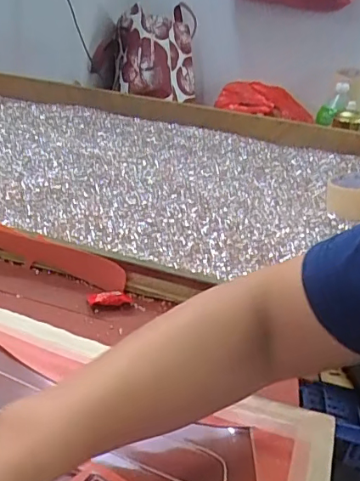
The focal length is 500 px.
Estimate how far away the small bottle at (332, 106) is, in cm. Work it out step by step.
Endpoints: (348, 82), (320, 125)
Physical size: about 13.0 cm
Size in the image = sqrt((348 - 320)^2 + (125 - 82)^2) = 51 px
Depth = focal length * physical size / size in the image = 500 * 13.0 / 51 = 127.5 cm
